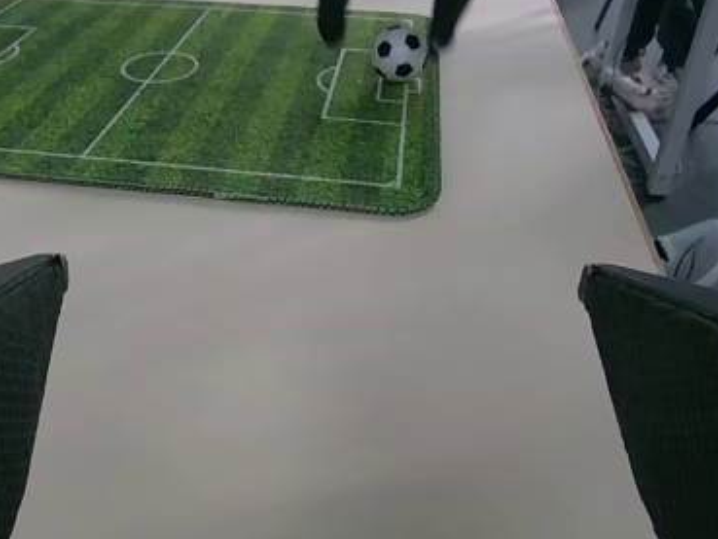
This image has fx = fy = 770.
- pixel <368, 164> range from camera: 252 mm
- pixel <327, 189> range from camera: 236 mm
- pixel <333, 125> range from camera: 275 mm
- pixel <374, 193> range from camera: 236 mm
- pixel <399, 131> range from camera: 275 mm
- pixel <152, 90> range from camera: 293 mm
